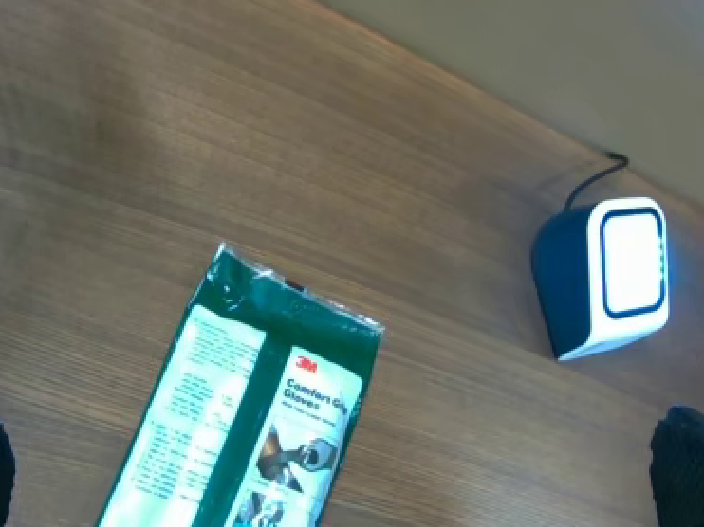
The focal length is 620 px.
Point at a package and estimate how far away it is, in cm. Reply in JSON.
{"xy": [232, 463], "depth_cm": 38.3}
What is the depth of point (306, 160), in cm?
48.7
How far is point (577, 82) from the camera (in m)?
0.553
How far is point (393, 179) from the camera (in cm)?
51.4
